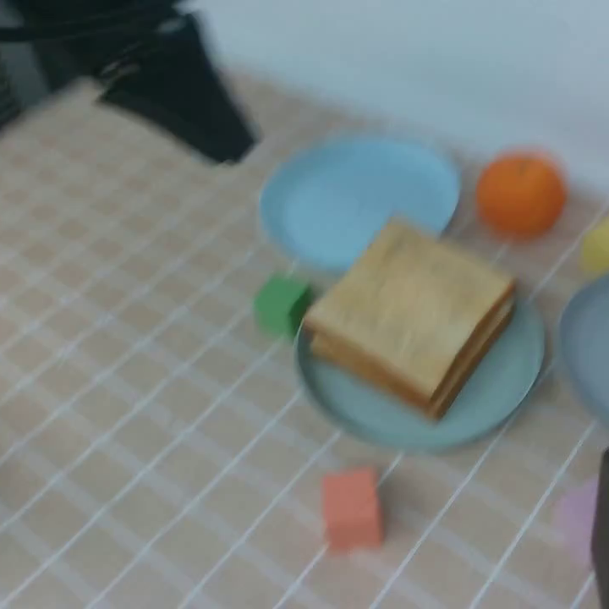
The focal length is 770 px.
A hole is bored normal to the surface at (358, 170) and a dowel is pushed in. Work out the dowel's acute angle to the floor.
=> 86°
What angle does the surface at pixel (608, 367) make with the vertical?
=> 88°
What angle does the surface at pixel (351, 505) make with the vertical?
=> 89°
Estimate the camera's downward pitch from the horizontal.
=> 45°
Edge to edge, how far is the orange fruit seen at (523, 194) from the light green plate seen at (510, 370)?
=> 0.08 meters
